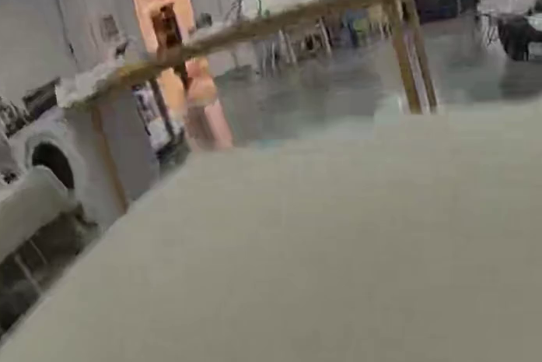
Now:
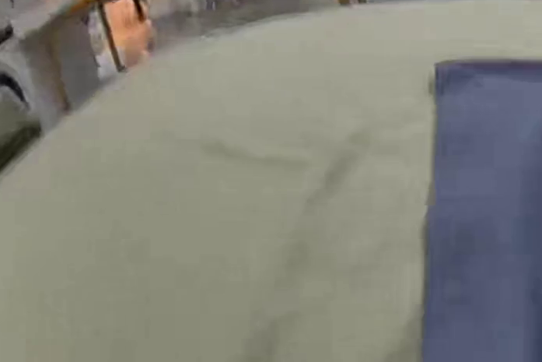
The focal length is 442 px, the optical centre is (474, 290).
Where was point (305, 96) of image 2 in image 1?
[373, 349]
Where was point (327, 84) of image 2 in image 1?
[405, 319]
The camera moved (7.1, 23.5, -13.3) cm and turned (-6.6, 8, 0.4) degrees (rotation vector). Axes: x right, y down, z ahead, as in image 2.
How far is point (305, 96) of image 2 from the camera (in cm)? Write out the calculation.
Same point in image 1: (373, 349)
Lens distortion: too large to triangulate
Depth ≈ 46.0 cm
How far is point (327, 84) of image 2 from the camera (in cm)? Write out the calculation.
Same point in image 1: (405, 319)
Lens distortion: too large to triangulate
Depth ≈ 48.5 cm
